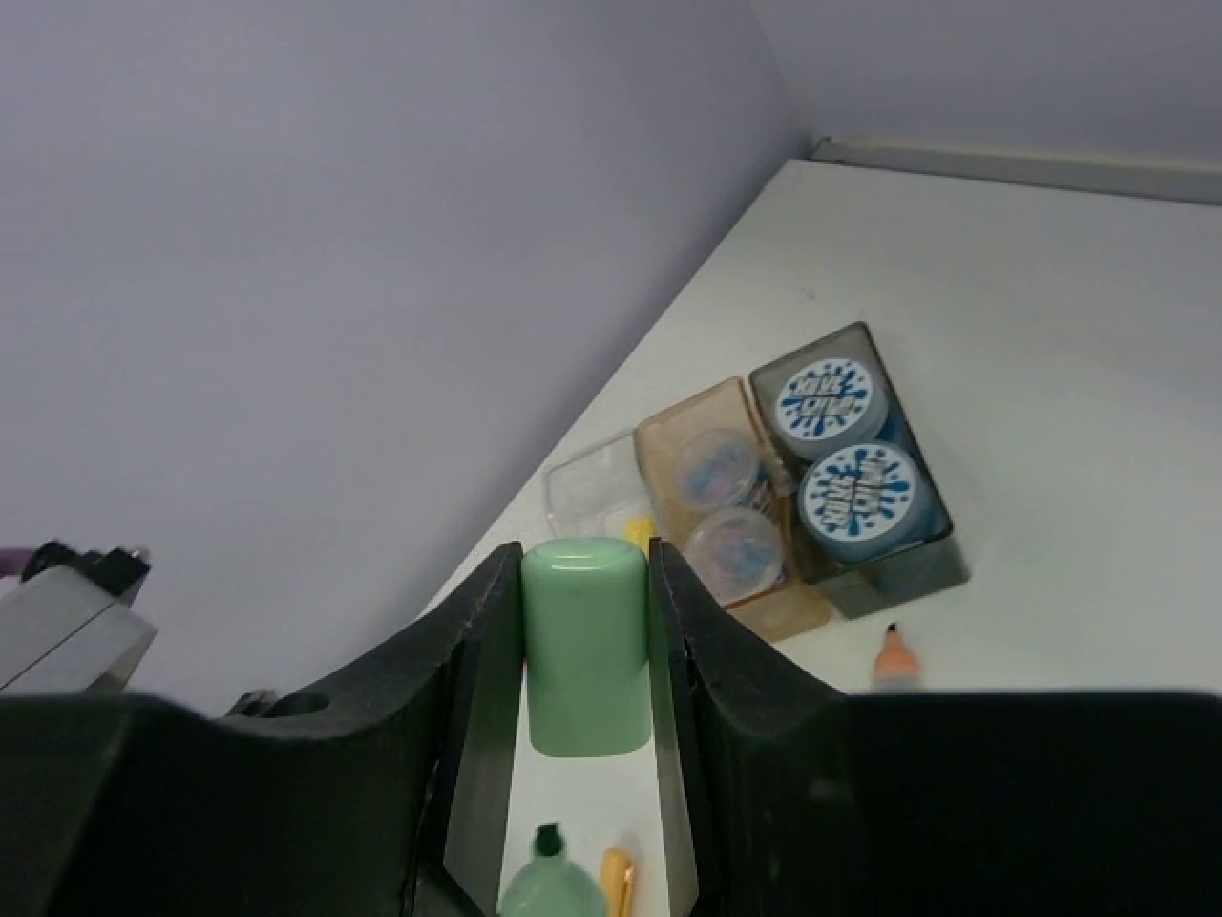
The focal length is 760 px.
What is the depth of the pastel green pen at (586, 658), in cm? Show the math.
Physical span ≈ 4.0 cm
Edges: (583, 539), (589, 754)
Span in pixels = √((589 - 583)² + (754 - 539)²) = 215 px
Distance = focal length × physical span / span in pixels = 760 × 4.0 / 215 = 14.1 cm
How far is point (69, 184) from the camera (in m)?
0.426
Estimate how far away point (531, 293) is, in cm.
62.9
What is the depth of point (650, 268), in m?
0.689
